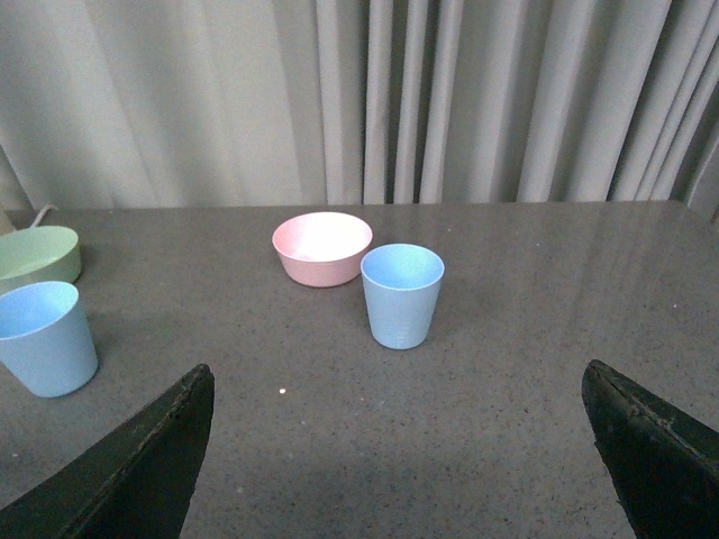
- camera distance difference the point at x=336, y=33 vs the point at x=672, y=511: 0.491 m
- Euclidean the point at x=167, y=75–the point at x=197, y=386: 0.663 m
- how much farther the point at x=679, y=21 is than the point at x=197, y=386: 0.457 m
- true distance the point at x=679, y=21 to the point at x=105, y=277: 0.779 m
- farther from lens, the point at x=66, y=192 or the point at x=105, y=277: The point at x=66, y=192
